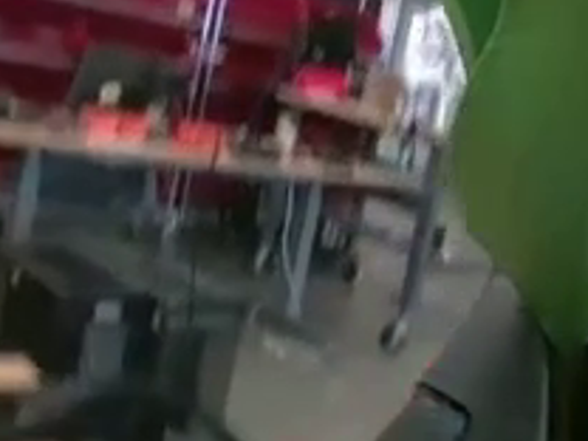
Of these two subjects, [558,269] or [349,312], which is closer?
[558,269]

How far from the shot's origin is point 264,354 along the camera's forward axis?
3.726 metres

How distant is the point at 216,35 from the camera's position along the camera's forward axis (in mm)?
4338

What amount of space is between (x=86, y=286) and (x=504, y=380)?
2380mm

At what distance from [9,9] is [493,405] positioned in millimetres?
4269

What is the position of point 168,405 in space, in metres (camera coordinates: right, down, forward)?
(-0.106, 0.163, 0.860)

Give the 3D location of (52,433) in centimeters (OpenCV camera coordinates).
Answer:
(-19.0, 17.2, 80.4)

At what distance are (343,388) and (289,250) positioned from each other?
0.784 metres

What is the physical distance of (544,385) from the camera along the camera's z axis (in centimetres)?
7.6

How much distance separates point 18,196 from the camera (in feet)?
11.317

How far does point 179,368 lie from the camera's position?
2.459m

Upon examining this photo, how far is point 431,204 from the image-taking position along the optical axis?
3898 millimetres

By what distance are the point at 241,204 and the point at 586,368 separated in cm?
434.1

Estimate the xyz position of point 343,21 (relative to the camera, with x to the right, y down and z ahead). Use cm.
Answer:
(25.8, -100.3, 459.3)

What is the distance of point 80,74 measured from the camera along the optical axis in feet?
12.206

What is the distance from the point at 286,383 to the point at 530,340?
11.267 ft

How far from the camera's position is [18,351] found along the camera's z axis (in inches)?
96.79

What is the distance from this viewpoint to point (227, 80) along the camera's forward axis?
4.418 metres

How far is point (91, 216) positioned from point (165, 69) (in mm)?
654
